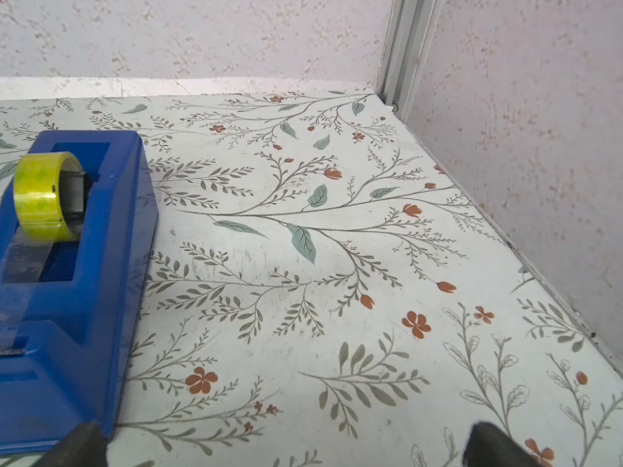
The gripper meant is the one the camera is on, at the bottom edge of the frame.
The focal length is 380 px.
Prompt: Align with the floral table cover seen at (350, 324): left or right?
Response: right

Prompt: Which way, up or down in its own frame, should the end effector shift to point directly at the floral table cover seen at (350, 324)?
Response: down

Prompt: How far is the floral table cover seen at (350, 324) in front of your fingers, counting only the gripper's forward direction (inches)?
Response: 4.5

